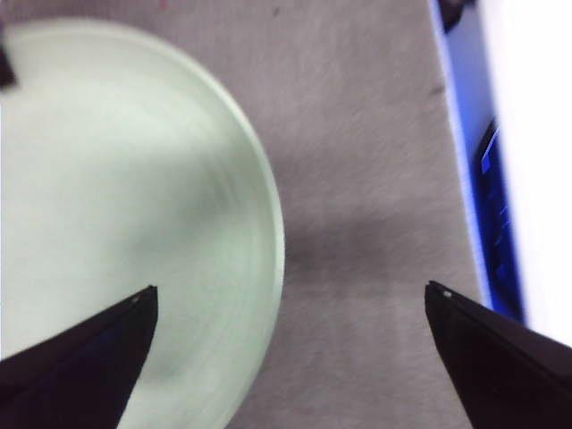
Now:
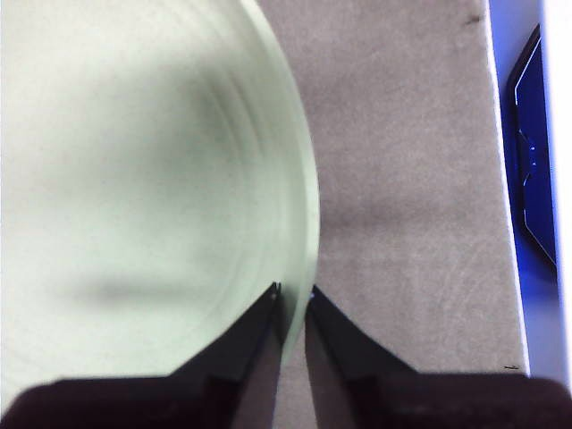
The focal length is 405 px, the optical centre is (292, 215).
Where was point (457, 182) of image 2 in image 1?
[430, 220]
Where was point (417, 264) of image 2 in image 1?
[399, 294]
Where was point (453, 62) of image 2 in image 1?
[422, 121]
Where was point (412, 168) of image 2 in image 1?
[391, 209]
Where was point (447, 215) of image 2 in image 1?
[423, 250]
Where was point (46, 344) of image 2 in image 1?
hidden
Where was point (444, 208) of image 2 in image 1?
[420, 243]
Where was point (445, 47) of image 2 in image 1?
[415, 110]
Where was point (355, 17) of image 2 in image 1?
[341, 85]
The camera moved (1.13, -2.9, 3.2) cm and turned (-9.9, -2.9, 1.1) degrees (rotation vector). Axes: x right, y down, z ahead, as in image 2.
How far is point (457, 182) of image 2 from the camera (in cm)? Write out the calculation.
Match in image 1: (430, 220)
Lens distortion: small
With the camera's turn undone = (430, 220) rotated by (9.9, 2.9, -1.1) degrees = (455, 146)
Parallax in y = 146 - 182 = -36 px
Pixels from centre = 146 - 215 = -69 px
Depth = (focal length × move down - pixels from centre × move ahead) / parallax = (405 × (-2.9) - (-69) × 3.2) / (-36) = (-1174.5 - (-220.8)) / (-36) = -953.7 / (-36) = 26.5 cm
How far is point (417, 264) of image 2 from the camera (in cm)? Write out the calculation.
Match in image 1: (399, 294)
Lens distortion: small
With the camera's turn undone = (399, 294) rotated by (9.9, 2.9, -1.1) degrees = (420, 221)
Parallax in y = 221 - 264 = -43 px
Pixels from centre = 221 - 215 = 6 px
Depth = (focal length × move down - pixels from centre × move ahead) / parallax = (405 × (-2.9) - 6 × 3.2) / (-43) = (-1174.5 - 19.2) / (-43) = -1193.7 / (-43) = 27.8 cm
